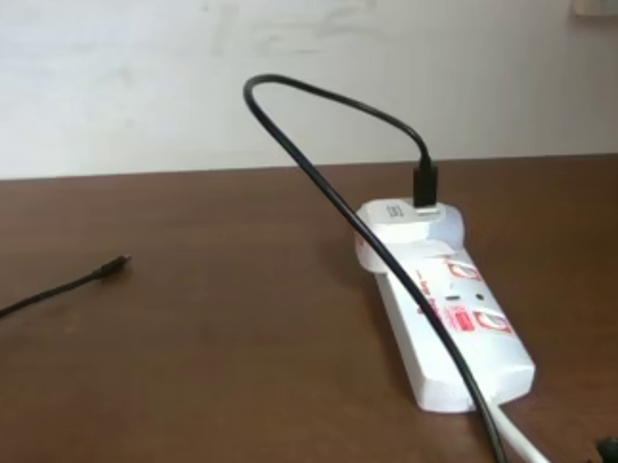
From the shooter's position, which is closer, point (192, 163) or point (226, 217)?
point (226, 217)

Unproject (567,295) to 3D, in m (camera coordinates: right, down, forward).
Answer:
(0.177, 0.044, 0.428)

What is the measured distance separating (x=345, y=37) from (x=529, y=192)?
0.220 metres

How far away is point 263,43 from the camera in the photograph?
0.567 meters

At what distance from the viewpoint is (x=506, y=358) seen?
0.337 meters

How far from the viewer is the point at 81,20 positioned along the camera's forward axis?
0.542 metres

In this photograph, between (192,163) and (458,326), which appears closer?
(458,326)

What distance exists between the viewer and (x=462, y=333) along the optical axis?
0.351 meters

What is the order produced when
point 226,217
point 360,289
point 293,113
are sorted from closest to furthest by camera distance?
point 360,289 < point 226,217 < point 293,113

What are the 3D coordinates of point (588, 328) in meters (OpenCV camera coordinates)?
(0.177, 0.062, 0.397)

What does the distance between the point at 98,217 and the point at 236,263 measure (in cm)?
14.7

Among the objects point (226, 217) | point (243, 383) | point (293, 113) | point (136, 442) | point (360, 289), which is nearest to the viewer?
point (136, 442)

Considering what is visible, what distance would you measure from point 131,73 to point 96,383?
32.2cm

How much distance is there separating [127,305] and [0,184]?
0.264 metres

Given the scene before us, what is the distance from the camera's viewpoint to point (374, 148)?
2.060 ft

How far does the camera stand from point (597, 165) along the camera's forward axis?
0.625m

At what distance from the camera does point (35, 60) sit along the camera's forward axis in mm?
555

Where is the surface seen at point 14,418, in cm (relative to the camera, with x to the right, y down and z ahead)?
(-15.9, 10.1, 32.8)

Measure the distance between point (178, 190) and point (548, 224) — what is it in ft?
1.069

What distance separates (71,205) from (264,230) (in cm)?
18.5

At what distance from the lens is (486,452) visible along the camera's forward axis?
0.309 metres

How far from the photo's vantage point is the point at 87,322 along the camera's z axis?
0.402 metres

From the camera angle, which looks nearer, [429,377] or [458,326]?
[429,377]
